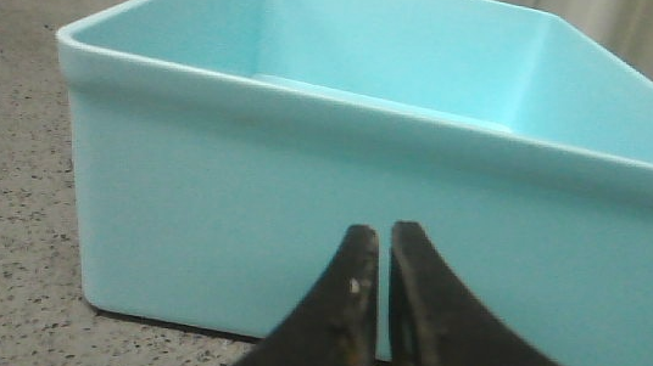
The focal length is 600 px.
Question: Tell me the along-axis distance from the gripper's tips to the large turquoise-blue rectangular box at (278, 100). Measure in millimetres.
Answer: 77

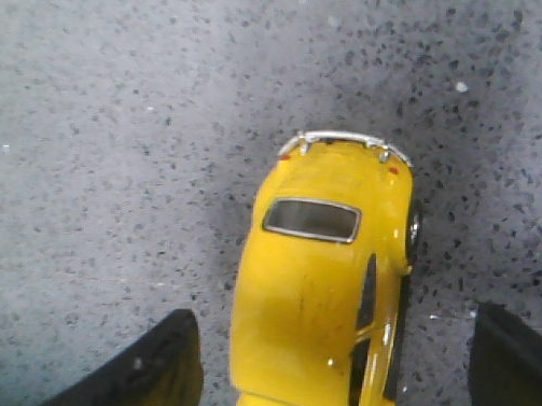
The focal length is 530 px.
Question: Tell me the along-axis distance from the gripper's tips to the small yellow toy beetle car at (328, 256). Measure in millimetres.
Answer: 23

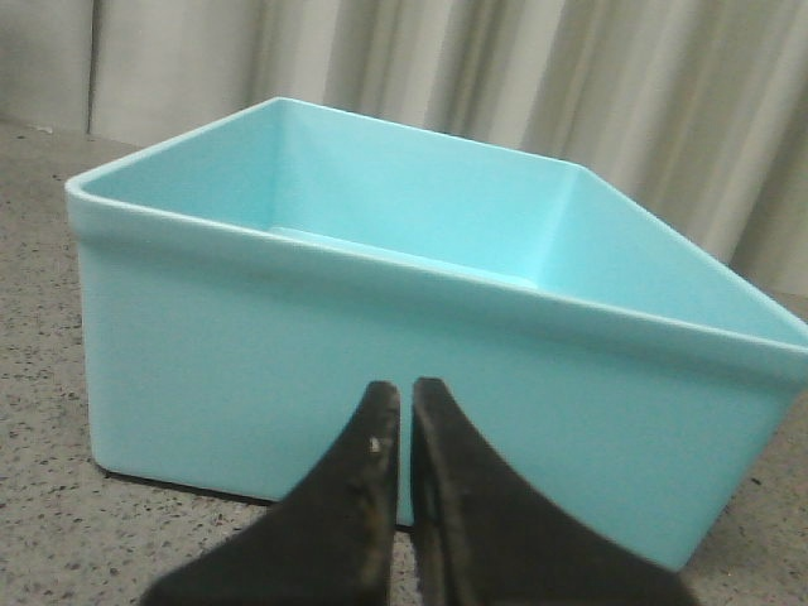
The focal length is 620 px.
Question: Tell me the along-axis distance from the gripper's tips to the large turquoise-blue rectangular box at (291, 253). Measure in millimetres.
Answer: 77

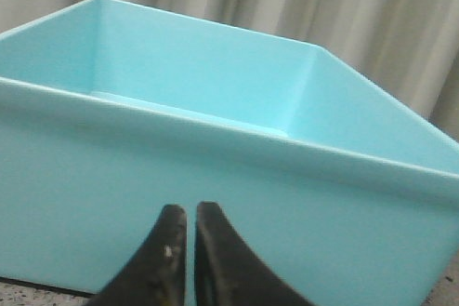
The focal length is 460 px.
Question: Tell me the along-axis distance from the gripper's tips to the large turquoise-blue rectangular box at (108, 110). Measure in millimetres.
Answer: 77

